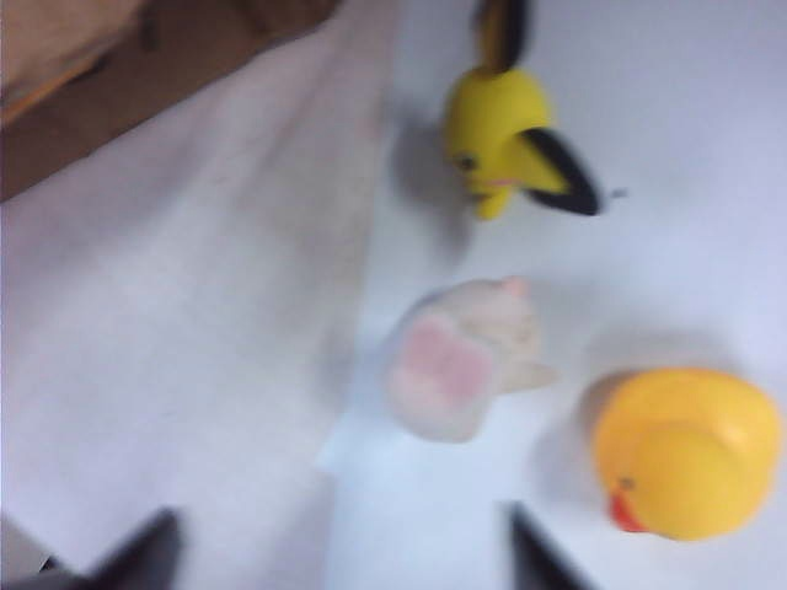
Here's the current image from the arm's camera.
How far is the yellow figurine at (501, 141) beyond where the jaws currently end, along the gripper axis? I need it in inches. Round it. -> 3 inches
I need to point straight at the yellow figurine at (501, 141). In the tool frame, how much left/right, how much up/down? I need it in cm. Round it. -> right by 3 centimetres, up by 4 centimetres
